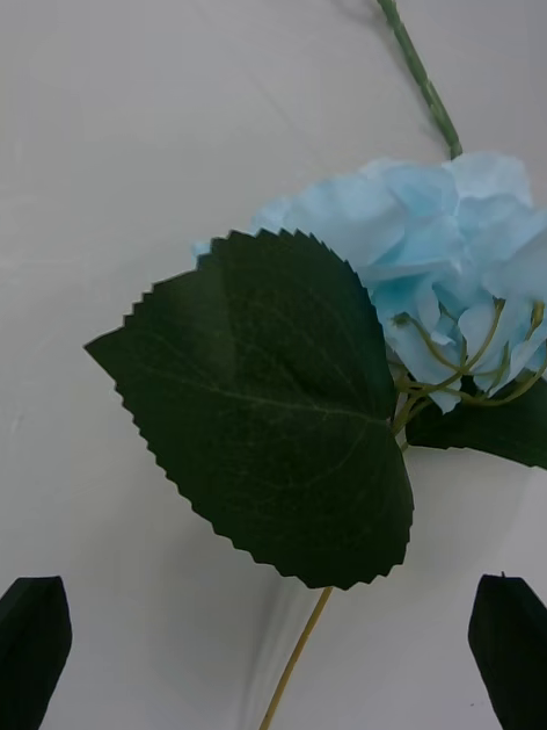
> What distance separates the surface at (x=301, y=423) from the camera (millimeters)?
I'd say 111 mm.
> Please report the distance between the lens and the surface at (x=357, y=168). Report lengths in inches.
Depth: 8.4 in.
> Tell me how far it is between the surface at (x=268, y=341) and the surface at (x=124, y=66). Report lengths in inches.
Close to 6.0 in.
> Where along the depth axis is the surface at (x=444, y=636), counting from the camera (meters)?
About 0.213 m from the camera.
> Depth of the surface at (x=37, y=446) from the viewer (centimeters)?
That's 16.6 cm.
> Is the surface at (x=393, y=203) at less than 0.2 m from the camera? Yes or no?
Yes
